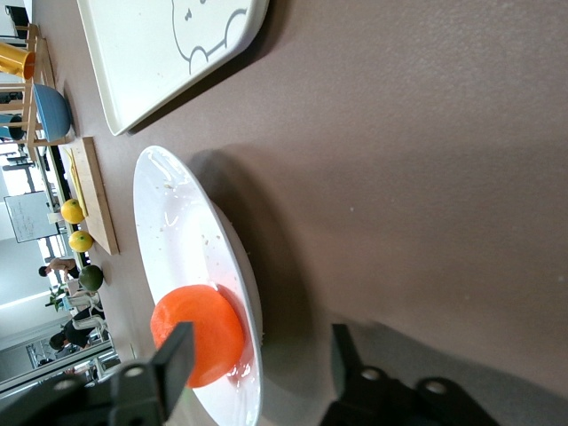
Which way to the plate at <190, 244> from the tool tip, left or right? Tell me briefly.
The plate at <190, 244>? left.
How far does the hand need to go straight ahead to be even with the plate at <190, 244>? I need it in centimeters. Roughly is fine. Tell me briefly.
16cm along the approach axis.
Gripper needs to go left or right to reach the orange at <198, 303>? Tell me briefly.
I'd say left.
